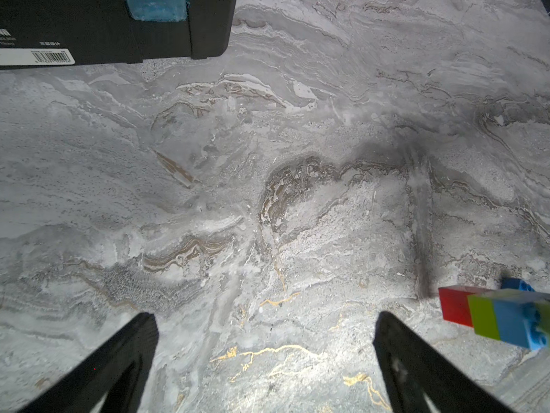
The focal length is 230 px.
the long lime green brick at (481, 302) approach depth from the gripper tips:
9.6 cm
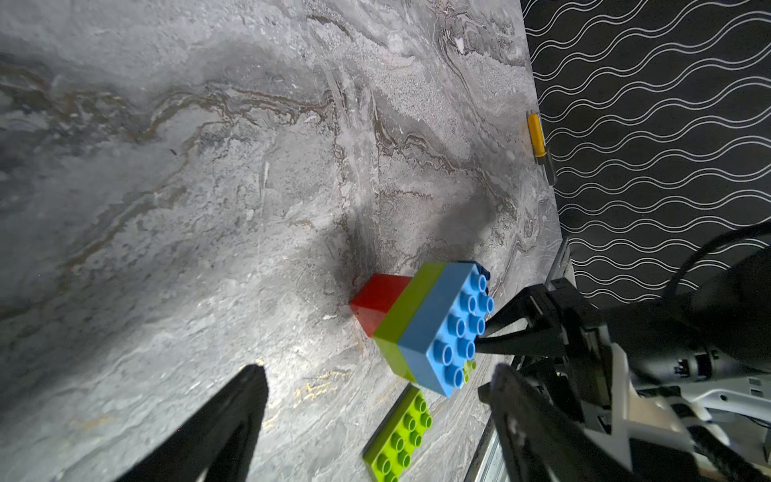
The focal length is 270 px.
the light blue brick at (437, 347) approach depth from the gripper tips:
3.1 cm
